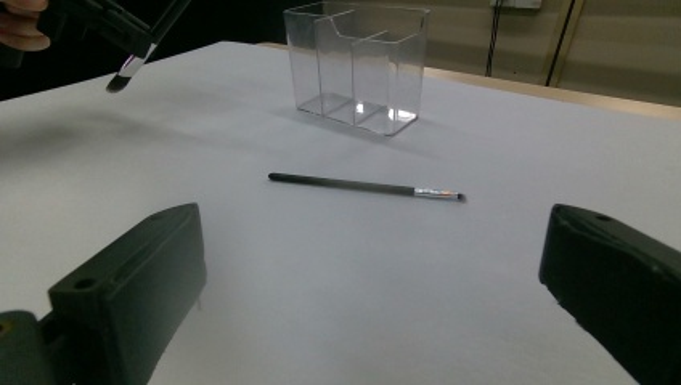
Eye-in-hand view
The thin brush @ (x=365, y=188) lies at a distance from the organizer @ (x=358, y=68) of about 4.5 in.
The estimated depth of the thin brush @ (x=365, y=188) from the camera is 10.3 in.
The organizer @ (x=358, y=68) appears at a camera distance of 12.1 in.
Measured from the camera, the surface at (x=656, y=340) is 2.5 in away.
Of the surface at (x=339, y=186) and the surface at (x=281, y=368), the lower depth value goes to the surface at (x=281, y=368).
